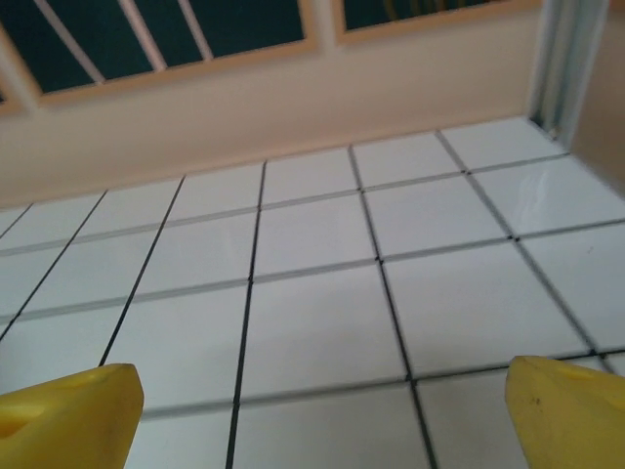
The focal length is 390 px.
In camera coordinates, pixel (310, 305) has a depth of 26.9 cm.
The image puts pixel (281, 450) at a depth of 19.6 cm.
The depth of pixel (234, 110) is 45.4 cm.
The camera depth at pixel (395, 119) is 46.2 cm.
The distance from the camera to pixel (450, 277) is 26.6 cm.
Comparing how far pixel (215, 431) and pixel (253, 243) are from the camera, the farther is pixel (253, 243).
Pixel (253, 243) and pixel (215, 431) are 16.1 cm apart.
